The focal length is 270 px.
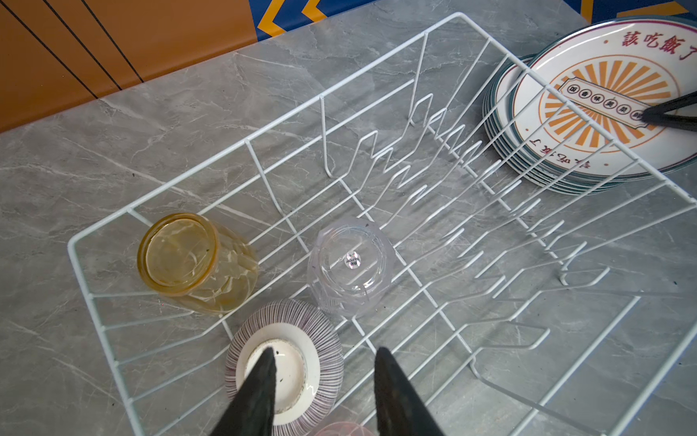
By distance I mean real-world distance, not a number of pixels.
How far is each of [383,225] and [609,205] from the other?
305mm

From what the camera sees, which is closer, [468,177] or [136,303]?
[136,303]

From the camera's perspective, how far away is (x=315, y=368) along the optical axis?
0.734 feet

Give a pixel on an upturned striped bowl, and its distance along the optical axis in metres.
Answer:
(326, 349), 0.239 metres

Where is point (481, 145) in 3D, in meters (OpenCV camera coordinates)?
(0.188, -0.099, 0.399)

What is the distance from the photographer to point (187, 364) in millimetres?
274

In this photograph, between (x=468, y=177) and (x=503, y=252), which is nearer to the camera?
(x=503, y=252)

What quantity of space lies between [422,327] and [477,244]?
0.398ft

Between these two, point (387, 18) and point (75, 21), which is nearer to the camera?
point (75, 21)

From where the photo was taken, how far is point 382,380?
0.088 meters

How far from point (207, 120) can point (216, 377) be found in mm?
313

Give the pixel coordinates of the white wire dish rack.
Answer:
[251, 139]

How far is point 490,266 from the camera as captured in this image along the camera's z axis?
0.340 metres

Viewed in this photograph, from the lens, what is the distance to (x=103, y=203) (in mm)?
318

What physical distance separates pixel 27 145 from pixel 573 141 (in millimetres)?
746

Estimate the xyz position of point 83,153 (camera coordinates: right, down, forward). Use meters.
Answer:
(-0.368, -0.083, 0.337)

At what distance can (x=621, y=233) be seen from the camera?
1.220 ft

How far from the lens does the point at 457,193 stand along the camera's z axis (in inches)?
14.57

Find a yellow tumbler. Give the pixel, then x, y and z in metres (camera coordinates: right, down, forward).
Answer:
(185, 254), at (-0.129, 0.026, 0.201)

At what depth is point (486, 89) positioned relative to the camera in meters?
0.434

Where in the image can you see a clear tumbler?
(350, 262)
